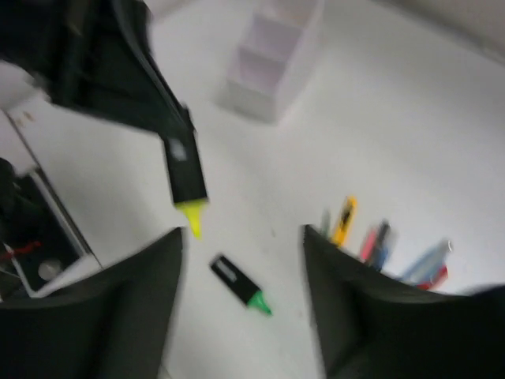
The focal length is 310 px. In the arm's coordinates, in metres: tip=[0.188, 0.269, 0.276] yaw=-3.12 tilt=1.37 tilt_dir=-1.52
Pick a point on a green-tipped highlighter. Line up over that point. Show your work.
Green-tipped highlighter: at (249, 294)
Where the gripper would land: (275, 310)
Offset right in the image ~ -0.029 m
Offset up in the image ~ 0.018 m
Image right, in the arm's axes = (cos(yaw), sin(yaw)) = (cos(-3.12), sin(-3.12)) = (-1.000, -0.022)
Image up, in the arm's axes = (-sin(yaw), cos(yaw)) = (0.022, -1.000)
Move = offset right * image right + offset up * image up = -0.029 * (-1.000, -0.022) + 0.018 * (0.022, -1.000) = (0.029, -0.017) m
New position = tip + move = (0.188, 0.269) + (0.029, -0.017) = (0.217, 0.252) m
Distance to move = sqrt(0.029**2 + (-0.017)**2) = 0.034 m
Lined up already (within 0.02 m)? 0.034 >= 0.02, so no
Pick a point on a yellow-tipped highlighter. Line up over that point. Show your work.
Yellow-tipped highlighter: at (344, 223)
Where the gripper would land: (275, 310)
Offset right in the image ~ 0.097 m
Offset up in the image ~ 0.109 m
Image right, in the arm's axes = (cos(yaw), sin(yaw)) = (cos(-3.12), sin(-3.12)) = (-1.000, -0.022)
Image up, in the arm's axes = (-sin(yaw), cos(yaw)) = (0.022, -1.000)
Move = offset right * image right + offset up * image up = 0.097 * (-1.000, -0.022) + 0.109 * (0.022, -1.000) = (-0.095, -0.111) m
New position = tip + move = (0.188, 0.269) + (-0.095, -0.111) = (0.093, 0.158) m
Distance to move = sqrt((-0.095)**2 + (-0.111)**2) = 0.146 m
Lined up already (within 0.02 m)? 0.146 >= 0.02, so no
